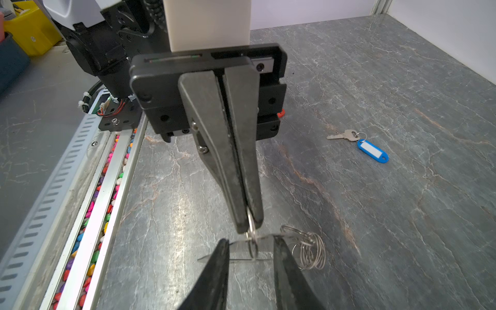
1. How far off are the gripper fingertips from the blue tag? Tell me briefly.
Distance is 26.7 centimetres.
